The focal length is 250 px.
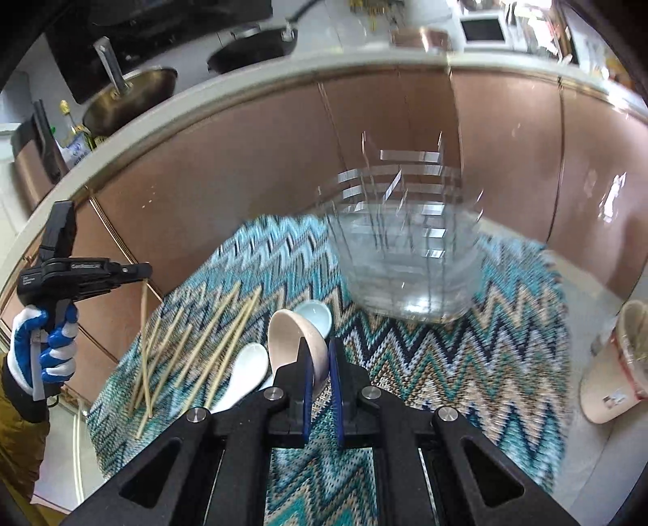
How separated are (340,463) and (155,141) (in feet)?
1.898

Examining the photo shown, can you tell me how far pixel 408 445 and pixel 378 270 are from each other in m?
0.175

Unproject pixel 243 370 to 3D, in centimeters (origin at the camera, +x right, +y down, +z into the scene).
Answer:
(-8.4, 9.8, 25.1)

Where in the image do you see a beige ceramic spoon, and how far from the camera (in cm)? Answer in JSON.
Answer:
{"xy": [291, 336], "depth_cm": 14.2}

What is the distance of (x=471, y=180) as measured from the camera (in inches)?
33.66

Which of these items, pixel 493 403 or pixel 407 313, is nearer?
pixel 493 403

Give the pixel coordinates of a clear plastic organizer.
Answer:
[400,251]

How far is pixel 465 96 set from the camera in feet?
2.007

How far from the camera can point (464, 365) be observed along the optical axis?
19.1 centimetres

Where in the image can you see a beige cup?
(619,364)

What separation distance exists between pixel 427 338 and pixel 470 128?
0.929 metres

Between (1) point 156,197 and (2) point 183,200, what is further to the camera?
(2) point 183,200

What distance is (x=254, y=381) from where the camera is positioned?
24.1cm

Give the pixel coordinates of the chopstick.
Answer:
[142, 308]

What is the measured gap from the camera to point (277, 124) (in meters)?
0.469

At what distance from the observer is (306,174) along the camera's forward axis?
22.41 inches

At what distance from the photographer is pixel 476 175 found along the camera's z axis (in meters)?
0.820

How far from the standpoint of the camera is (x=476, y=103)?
0.597 metres

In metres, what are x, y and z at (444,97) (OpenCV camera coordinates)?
(0.457, -0.676, 0.642)

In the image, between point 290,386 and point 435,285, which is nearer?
point 290,386

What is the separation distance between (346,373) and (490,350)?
183 mm
